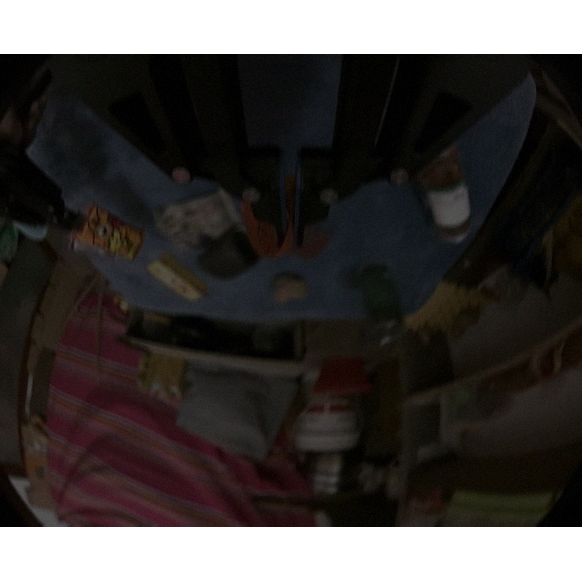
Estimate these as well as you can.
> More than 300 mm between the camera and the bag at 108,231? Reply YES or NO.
NO.
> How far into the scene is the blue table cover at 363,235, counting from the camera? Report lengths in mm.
296
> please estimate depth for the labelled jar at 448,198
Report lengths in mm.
172
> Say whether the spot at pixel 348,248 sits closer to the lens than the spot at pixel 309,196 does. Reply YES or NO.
NO.
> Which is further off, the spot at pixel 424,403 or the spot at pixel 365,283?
spot at pixel 424,403
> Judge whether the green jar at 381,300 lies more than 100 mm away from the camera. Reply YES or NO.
YES.
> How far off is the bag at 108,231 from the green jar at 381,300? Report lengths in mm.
343
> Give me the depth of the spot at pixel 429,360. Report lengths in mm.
691
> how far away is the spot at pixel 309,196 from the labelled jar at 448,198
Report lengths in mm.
188
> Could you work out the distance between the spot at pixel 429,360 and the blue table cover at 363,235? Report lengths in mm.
653
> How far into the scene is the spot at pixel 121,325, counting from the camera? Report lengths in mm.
1137
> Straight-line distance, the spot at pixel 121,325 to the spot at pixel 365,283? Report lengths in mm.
1466
